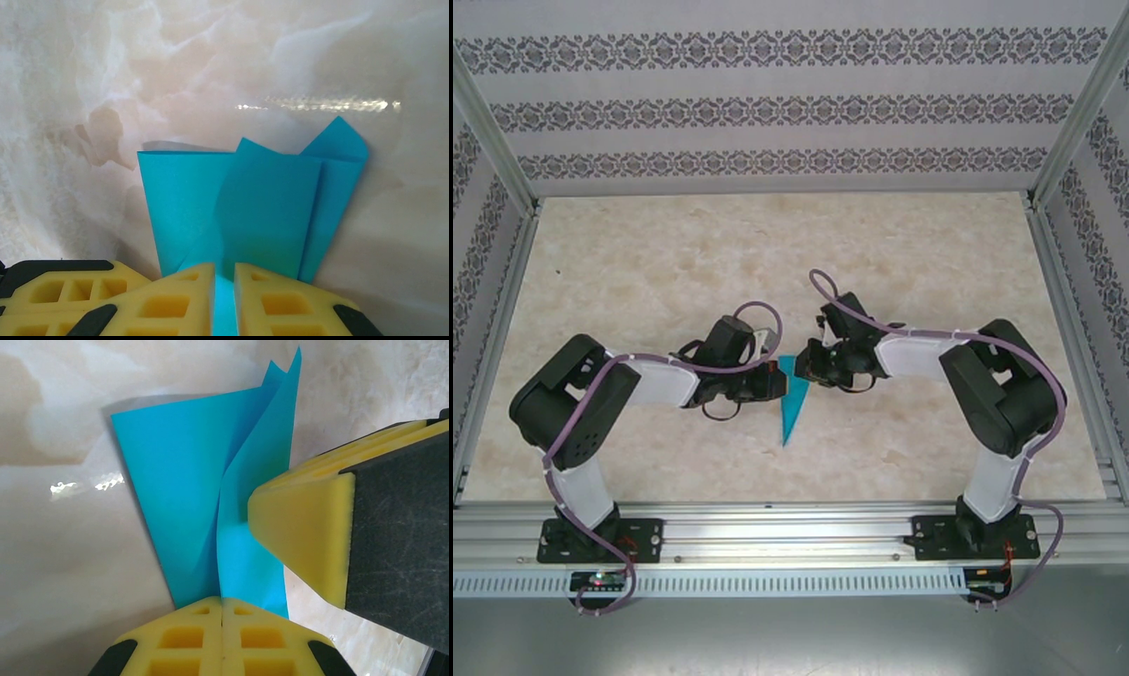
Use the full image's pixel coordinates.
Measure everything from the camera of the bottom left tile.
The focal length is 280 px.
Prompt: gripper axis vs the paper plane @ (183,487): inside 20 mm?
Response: No.

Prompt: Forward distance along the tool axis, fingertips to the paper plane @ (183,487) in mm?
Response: 6 mm.

